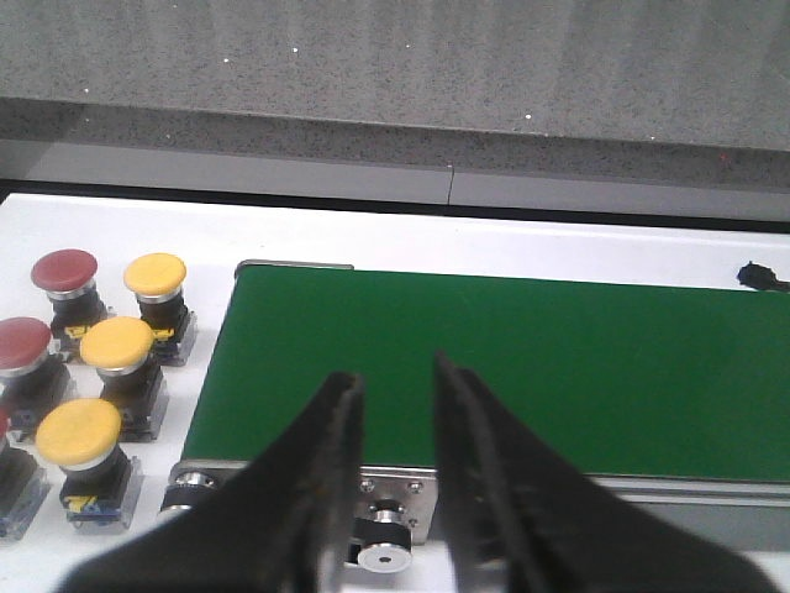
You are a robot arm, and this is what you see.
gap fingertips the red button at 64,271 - 351 millimetres
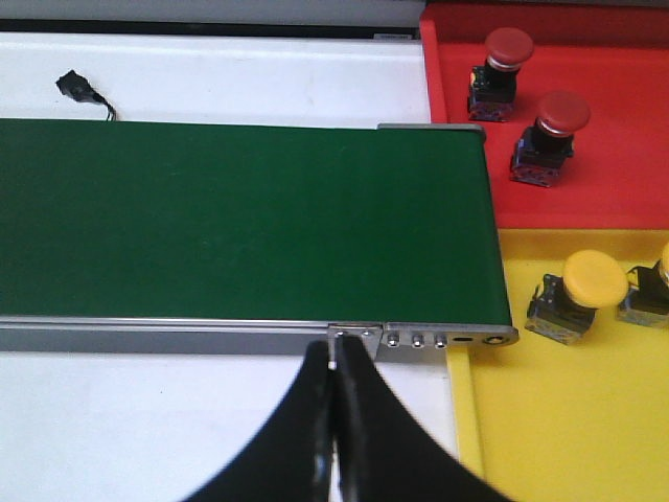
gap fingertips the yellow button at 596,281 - 244 millimetres
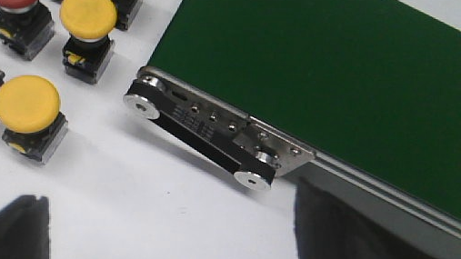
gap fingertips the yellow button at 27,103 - 187 millimetres
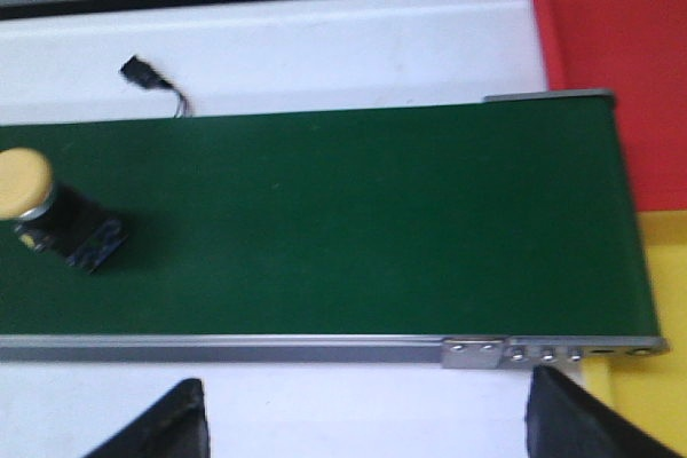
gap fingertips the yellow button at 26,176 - 241 millimetres
